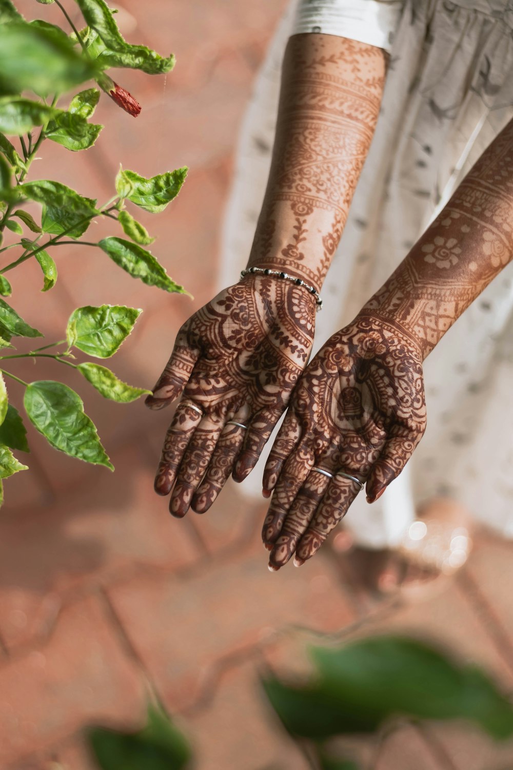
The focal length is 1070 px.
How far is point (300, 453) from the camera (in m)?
0.78
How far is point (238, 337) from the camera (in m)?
0.80
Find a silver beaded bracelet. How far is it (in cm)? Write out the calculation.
Pixel: (286, 278)
Opposite edges: (241, 270), (320, 295)
Span in pixels = sqrt((320 - 241)^2 + (295 - 270)^2) = 83 px
Real span: about 6.4 cm
Depth = focal length * real span / span in pixels = 1070 * 6.4 / 83 = 82.5 cm
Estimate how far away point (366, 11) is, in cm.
83.4
